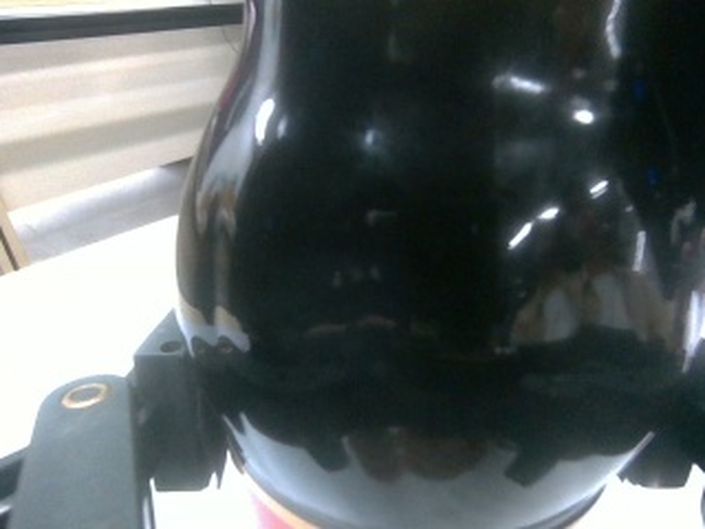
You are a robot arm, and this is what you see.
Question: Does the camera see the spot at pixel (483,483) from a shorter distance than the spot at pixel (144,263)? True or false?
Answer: True

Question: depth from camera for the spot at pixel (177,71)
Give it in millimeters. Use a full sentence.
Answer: The spot at pixel (177,71) appears at a camera distance of 1444 millimetres.

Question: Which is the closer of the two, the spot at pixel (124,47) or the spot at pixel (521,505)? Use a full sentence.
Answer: Weighing the spot at pixel (124,47) against the spot at pixel (521,505) for camera distance, the nearer is the spot at pixel (521,505).

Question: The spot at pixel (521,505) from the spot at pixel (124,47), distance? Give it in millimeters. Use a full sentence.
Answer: The actual distance between the spot at pixel (521,505) and the spot at pixel (124,47) is close to 1521 millimetres.

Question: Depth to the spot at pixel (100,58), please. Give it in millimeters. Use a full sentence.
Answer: From where the picture was taken, the spot at pixel (100,58) is about 1263 millimetres away.

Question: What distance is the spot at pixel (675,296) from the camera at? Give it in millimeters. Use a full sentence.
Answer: The camera sees the spot at pixel (675,296) at a depth of 59 millimetres.

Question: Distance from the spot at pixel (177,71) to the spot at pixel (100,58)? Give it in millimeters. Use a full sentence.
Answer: Between the spot at pixel (100,58) and the spot at pixel (177,71), the distance is 231 millimetres.

